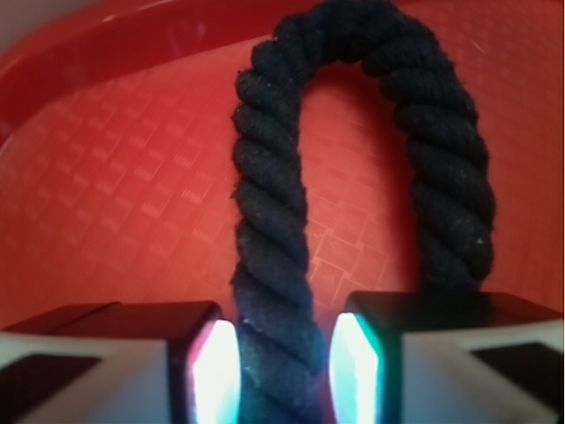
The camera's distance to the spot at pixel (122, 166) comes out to 8.4 centimeters.
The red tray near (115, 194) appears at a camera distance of 8.2 centimeters.
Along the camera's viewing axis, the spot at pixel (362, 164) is 8.1 centimeters out.
